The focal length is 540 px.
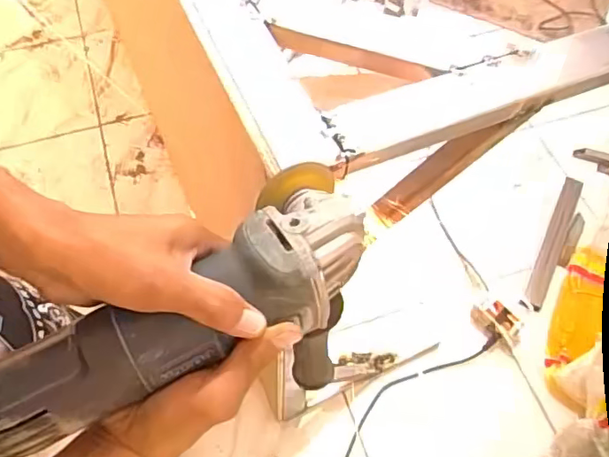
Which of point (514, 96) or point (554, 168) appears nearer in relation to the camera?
point (514, 96)

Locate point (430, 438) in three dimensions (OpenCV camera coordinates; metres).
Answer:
(0.259, 0.431, 1.108)

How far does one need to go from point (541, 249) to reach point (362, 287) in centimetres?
44.4

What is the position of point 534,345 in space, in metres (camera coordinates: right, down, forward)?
(0.496, 0.253, 1.166)

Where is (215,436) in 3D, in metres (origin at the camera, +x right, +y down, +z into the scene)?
(-0.179, 0.418, 1.088)

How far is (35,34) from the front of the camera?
165.8 centimetres

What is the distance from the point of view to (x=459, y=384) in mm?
1172

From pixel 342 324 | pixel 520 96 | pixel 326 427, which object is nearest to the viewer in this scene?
pixel 520 96

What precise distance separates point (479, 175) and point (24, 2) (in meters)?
1.52

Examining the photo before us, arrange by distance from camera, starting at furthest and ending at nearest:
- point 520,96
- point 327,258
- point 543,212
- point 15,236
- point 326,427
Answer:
point 543,212 > point 326,427 > point 520,96 > point 327,258 > point 15,236

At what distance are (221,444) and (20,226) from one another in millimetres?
926

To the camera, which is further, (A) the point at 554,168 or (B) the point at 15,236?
(A) the point at 554,168

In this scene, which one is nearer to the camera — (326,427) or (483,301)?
(326,427)

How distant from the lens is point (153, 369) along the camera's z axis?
307 millimetres

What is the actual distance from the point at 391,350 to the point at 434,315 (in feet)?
0.42

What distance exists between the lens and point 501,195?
1.36 metres

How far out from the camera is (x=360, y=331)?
1.19 meters

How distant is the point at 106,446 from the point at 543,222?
1244mm

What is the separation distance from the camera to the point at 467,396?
1.15 meters

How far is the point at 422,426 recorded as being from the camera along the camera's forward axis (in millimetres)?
1130

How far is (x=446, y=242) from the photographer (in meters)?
1.28

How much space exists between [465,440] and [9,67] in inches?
62.78

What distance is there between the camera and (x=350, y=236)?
0.35 m
